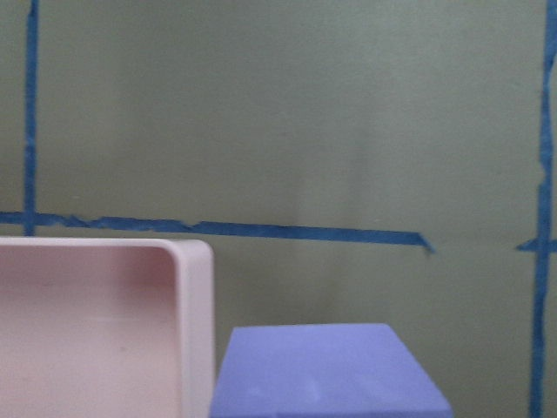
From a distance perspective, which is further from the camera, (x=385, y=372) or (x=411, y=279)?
(x=411, y=279)

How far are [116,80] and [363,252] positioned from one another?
245 millimetres

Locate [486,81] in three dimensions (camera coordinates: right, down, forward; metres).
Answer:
(0.161, -0.098, 0.313)

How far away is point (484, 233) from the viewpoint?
31.4 cm

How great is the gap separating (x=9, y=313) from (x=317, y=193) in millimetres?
270

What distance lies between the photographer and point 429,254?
31.7 cm

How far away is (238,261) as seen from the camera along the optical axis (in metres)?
0.324

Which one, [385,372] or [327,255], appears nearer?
[385,372]

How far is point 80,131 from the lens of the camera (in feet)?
1.091

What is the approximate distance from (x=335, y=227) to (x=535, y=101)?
18.3cm

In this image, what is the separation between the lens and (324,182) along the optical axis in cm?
32.1

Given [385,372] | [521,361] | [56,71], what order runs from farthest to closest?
[56,71]
[521,361]
[385,372]

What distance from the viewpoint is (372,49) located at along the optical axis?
0.318 m

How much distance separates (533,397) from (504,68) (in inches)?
10.16

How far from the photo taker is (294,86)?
322 millimetres

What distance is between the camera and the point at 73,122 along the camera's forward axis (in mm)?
333

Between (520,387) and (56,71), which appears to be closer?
(520,387)

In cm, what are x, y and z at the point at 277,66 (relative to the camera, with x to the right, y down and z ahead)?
(-0.2, -11.3, 32.3)

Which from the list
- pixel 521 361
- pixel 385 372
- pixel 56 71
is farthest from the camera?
pixel 56 71

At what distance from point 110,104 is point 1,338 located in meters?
0.213

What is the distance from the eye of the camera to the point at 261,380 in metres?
0.114

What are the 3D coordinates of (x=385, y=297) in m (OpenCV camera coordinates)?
(0.083, 0.071, 0.318)

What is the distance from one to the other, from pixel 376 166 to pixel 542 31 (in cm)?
16.5
